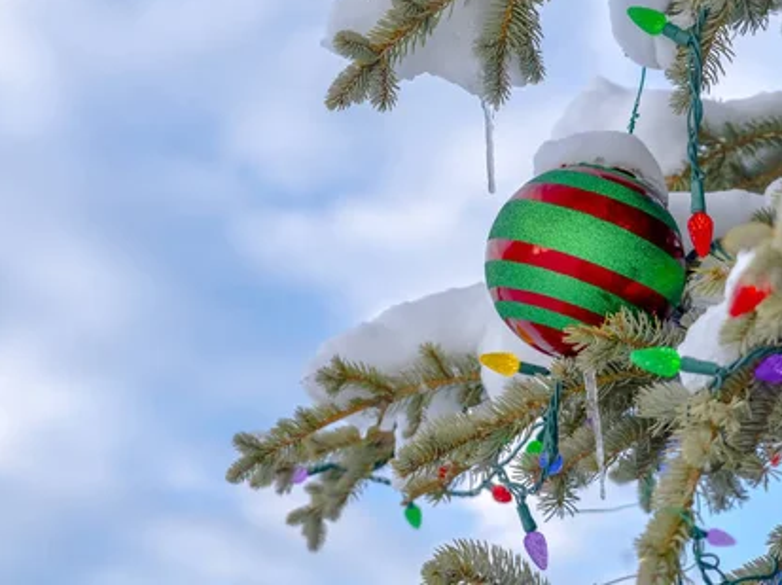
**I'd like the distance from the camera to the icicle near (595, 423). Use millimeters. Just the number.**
1087

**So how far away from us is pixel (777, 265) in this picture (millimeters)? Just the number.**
787

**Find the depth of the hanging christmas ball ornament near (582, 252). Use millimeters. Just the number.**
1152

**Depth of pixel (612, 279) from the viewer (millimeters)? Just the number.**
1151

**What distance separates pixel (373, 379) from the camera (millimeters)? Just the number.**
1398

